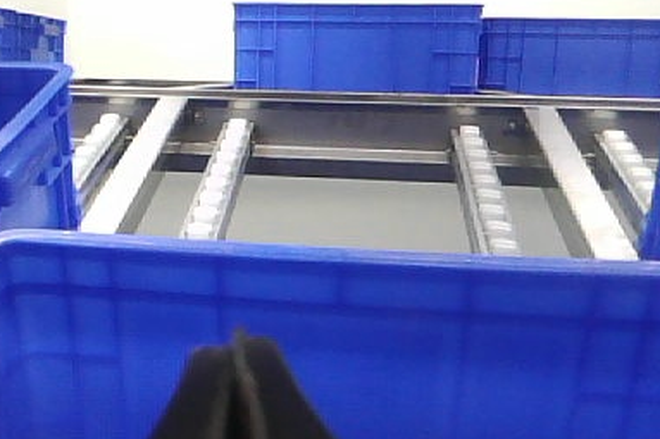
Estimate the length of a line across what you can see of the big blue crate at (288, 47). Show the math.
True size ≈ 42.3 cm
Edge pixels: (236, 47), (477, 49)
Size in pixels = sqrt((477 - 236)^2 + (49 - 47)^2) = 241 px
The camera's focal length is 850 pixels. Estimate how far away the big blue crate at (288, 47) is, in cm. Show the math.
Distance from the camera = focal length * true size / size in pixels = 850 * 42.3 / 241 = 149.2 cm
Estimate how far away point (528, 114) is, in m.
1.094
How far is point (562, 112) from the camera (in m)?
1.095
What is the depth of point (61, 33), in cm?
205.5
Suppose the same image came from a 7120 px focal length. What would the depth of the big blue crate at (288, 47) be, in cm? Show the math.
Distance from the camera = focal length * true size / size in pixels = 7120 * 42.3 / 241 = 1249.7 cm
